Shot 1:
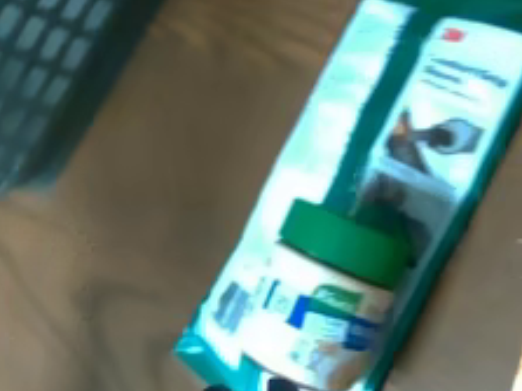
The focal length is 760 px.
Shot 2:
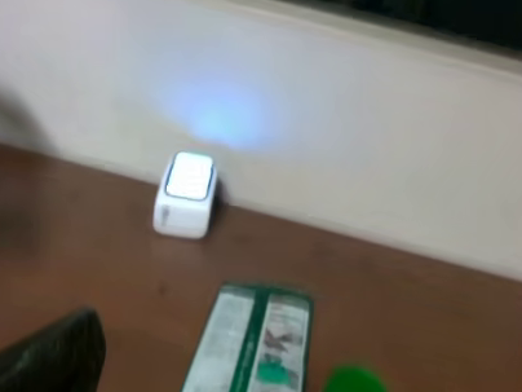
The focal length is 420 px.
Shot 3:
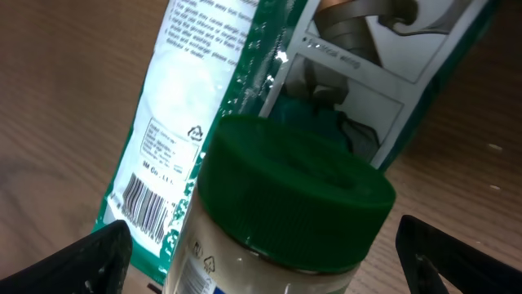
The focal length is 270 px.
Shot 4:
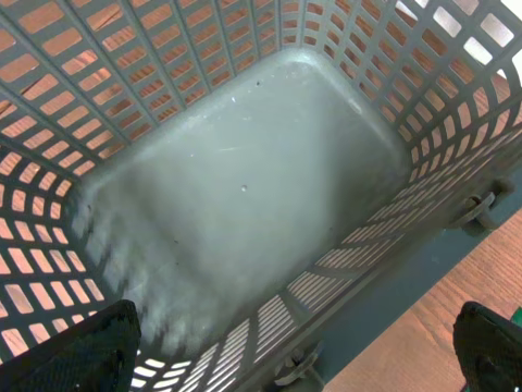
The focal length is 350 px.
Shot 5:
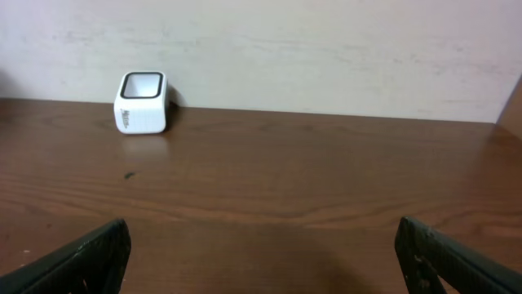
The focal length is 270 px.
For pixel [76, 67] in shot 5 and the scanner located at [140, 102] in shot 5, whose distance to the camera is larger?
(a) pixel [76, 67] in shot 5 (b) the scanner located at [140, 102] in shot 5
(a) pixel [76, 67] in shot 5
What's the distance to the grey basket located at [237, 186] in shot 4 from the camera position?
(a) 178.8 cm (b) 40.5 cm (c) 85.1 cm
(b) 40.5 cm
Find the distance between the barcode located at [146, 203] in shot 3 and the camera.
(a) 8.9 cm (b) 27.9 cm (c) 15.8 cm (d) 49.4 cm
(c) 15.8 cm
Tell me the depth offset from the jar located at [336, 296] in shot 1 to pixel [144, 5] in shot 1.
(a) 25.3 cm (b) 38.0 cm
(a) 25.3 cm
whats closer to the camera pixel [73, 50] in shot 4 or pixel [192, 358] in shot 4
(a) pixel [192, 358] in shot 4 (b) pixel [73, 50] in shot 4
(b) pixel [73, 50] in shot 4
